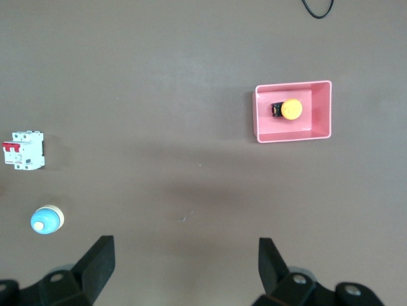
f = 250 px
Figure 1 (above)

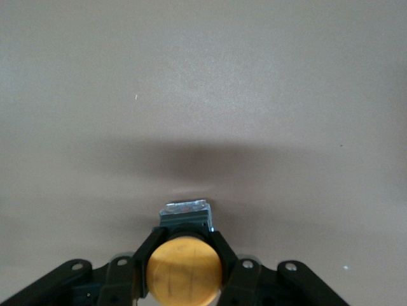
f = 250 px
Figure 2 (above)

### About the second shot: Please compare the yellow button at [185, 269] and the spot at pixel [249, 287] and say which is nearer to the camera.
The spot at pixel [249, 287] is the nearer one.

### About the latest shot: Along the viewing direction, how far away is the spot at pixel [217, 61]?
19.5cm or so.

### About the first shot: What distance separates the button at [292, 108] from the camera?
I'd estimate 45.4cm.

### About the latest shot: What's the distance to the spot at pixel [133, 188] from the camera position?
About 21.0cm from the camera.

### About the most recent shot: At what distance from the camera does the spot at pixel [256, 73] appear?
That's 19.5cm.

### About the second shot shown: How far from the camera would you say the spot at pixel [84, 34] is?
About 19.6cm from the camera.

